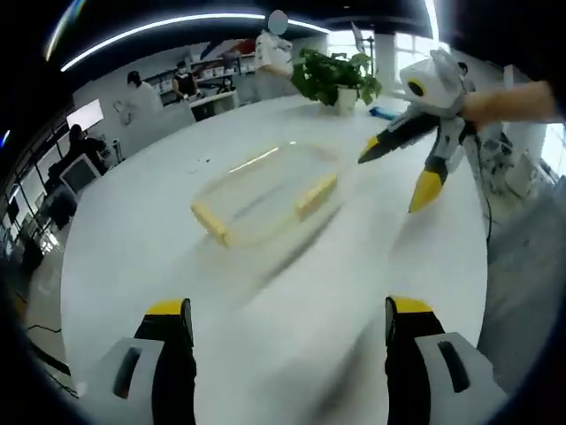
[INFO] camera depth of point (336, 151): 394 mm
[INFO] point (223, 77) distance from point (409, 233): 5010 mm
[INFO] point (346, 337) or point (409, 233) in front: point (346, 337)
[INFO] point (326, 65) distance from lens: 507 mm
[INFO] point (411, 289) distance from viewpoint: 157 mm
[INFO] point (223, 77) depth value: 3501 mm
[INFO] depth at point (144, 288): 174 mm
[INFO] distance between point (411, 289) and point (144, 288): 317 mm
